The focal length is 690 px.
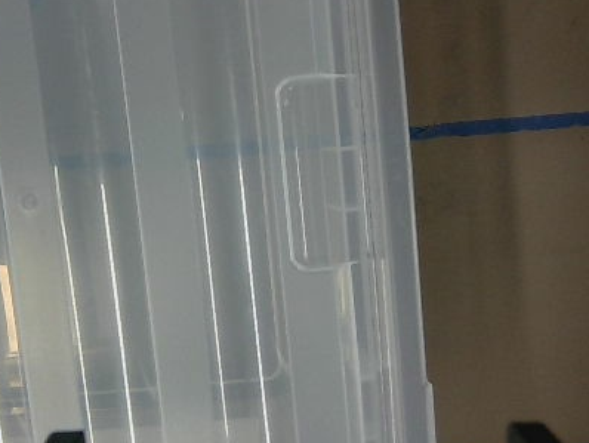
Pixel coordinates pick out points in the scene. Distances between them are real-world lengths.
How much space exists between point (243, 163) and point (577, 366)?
28.0cm

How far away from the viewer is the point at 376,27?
31.3 centimetres

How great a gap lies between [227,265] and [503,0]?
0.852 ft

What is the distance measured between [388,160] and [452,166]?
178 millimetres

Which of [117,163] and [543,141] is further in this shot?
[543,141]

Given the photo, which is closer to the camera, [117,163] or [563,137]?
[117,163]

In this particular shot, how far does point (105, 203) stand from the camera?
459mm

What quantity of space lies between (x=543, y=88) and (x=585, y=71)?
3.0 cm

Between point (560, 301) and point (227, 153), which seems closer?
point (227, 153)

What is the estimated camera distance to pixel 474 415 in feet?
1.69

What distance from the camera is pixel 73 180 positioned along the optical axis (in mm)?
455

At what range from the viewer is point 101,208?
45.9 cm

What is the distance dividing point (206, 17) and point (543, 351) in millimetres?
333

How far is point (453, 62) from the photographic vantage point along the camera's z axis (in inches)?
18.77

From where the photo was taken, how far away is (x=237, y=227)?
0.47 m

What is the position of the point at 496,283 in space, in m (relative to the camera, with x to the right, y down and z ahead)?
(0.142, 0.044, 0.501)

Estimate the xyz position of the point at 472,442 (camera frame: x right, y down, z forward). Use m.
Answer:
(0.128, 0.160, 0.517)

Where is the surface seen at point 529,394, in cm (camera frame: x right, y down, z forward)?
(16.8, 12.4, 51.4)

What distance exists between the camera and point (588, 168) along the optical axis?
492 mm

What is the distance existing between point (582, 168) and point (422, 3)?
15.9cm

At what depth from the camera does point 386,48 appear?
12.33 inches
